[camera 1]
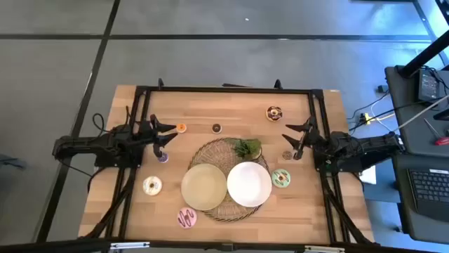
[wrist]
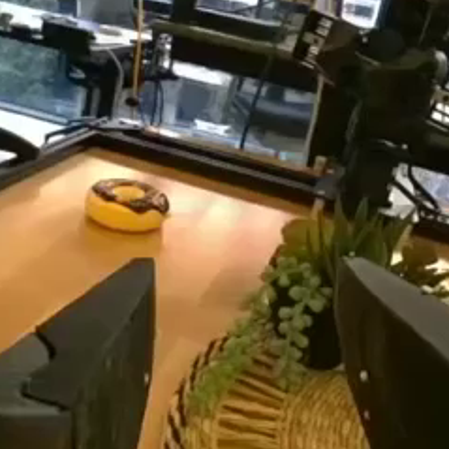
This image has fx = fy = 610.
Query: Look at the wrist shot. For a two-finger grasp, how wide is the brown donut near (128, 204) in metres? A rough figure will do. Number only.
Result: 0.08
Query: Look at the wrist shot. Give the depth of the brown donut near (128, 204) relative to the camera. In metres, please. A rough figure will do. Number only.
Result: 0.60
